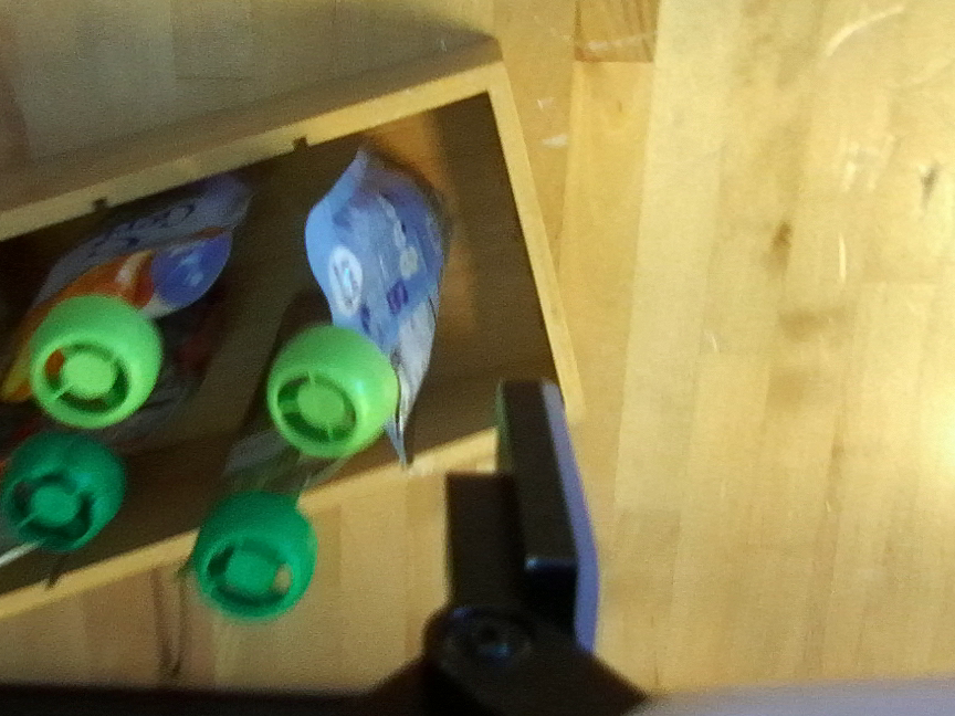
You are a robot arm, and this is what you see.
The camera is forty-two centimetres above the table.
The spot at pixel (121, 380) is fifteen centimetres above the table.
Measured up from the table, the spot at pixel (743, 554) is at zero centimetres.
